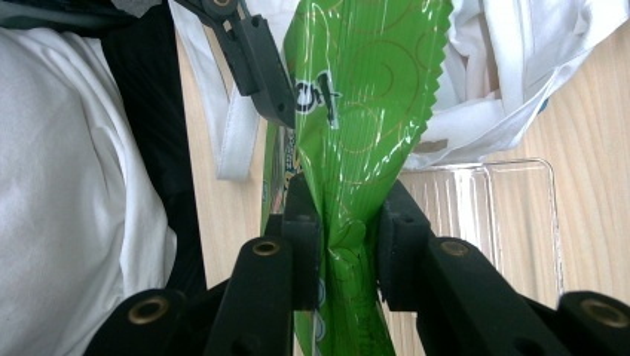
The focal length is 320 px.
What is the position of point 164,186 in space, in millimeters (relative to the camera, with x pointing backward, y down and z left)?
(-333, 8, 155)

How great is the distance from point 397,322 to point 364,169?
25.9cm

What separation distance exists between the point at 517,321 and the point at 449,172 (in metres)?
0.257

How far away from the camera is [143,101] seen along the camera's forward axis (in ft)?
1.180

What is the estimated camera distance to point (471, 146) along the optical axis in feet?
0.633

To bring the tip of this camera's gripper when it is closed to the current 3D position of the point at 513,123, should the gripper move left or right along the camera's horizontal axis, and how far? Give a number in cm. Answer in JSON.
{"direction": "right", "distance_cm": 11.0}

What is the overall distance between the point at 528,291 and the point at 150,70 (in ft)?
1.467

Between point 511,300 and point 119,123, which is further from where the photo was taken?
point 119,123

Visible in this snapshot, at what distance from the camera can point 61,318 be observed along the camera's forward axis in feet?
0.939

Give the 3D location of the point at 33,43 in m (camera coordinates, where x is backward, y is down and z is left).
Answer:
(-0.323, -0.136, 0.282)

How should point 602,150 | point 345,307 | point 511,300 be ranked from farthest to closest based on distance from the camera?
point 602,150, point 345,307, point 511,300

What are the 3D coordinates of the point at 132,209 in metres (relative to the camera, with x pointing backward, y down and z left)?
(-0.310, 0.030, 0.174)

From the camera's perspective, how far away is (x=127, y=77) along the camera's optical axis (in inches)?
14.11

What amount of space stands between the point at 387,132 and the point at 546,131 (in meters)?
0.286

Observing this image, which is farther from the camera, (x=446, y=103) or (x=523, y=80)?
(x=446, y=103)

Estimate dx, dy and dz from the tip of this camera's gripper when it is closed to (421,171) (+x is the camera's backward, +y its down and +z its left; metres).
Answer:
(-0.180, -0.015, -0.089)

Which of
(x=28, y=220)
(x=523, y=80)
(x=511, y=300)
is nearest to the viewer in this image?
(x=511, y=300)

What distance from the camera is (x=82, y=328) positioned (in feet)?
1.031

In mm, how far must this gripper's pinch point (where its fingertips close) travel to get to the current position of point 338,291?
35

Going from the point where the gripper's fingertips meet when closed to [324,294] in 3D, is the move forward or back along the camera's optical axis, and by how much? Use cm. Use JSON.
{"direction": "back", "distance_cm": 2.5}

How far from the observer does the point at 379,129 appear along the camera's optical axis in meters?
0.079

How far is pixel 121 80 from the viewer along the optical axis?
0.356 meters

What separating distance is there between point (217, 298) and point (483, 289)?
0.054 metres

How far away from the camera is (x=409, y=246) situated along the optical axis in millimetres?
79

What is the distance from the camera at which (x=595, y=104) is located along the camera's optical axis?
288 millimetres

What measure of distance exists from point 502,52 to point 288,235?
0.235m

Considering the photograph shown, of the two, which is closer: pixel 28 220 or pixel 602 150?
pixel 28 220
